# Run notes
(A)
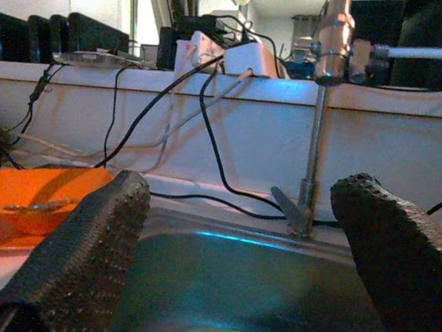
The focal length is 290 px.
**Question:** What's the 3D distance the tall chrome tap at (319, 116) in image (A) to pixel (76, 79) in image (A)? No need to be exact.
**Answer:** 48 cm

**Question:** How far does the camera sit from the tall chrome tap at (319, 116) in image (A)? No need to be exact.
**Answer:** 40 cm

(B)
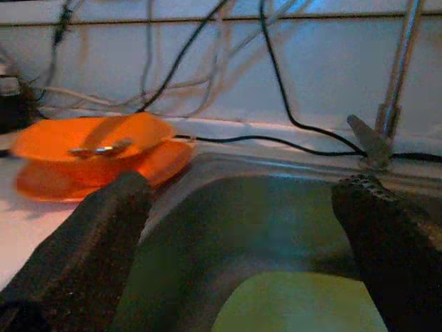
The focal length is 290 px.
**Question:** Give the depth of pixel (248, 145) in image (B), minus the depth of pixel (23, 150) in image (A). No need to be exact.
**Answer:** -17 cm

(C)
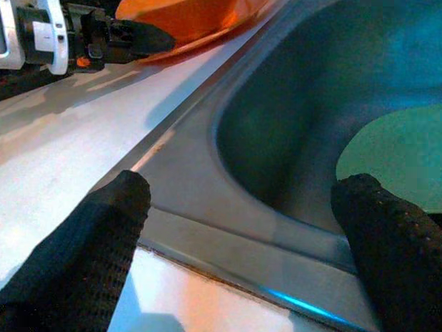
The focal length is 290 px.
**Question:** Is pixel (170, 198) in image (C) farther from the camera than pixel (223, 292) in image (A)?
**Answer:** nope

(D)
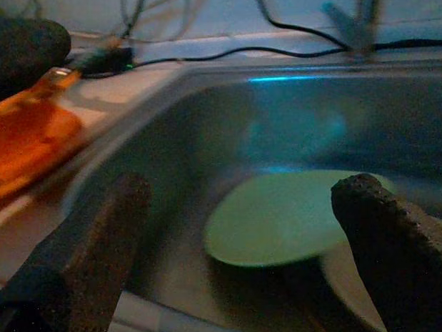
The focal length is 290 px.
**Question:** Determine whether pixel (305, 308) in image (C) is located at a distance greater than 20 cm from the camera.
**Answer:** nope

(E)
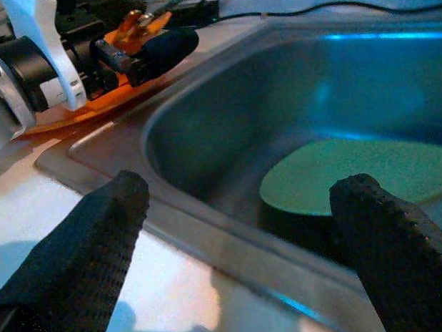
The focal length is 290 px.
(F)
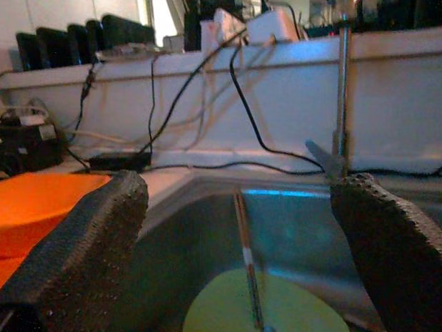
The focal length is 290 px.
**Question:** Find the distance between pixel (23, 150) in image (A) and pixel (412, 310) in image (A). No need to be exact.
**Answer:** 79 cm

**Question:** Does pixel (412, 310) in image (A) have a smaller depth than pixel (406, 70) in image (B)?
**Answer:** yep

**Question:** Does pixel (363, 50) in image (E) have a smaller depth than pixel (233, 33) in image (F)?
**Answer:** yep

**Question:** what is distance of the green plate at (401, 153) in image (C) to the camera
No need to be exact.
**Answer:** 33 cm

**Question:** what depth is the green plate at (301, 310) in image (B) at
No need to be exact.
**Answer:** 38 cm

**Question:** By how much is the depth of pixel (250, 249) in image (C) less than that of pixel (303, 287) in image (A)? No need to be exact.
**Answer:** 31 cm

